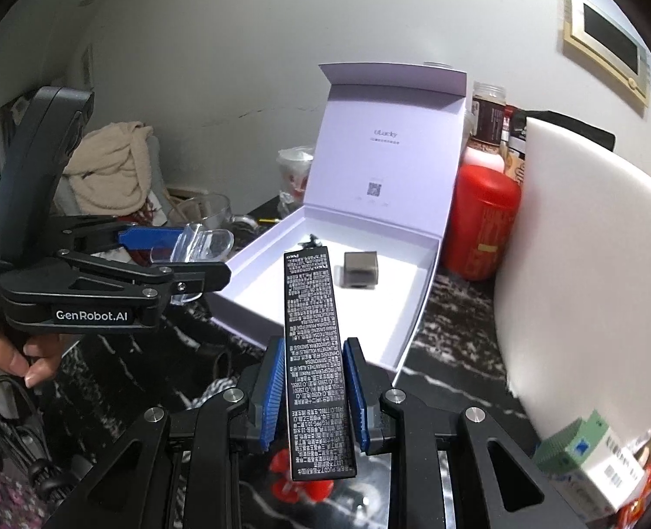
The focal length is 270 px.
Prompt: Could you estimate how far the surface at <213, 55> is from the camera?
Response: The surface at <213, 55> sits about 0.578 meters away.

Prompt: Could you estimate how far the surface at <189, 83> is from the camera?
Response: The surface at <189, 83> sits about 0.676 meters away.

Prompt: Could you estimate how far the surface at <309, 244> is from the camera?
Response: The surface at <309, 244> sits about 0.373 meters away.

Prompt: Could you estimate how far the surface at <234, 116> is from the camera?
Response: The surface at <234, 116> sits about 0.682 meters away.

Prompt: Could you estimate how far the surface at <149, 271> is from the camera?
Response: The surface at <149, 271> sits about 0.111 meters away.

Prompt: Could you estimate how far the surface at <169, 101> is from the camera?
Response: The surface at <169, 101> sits about 0.757 meters away.

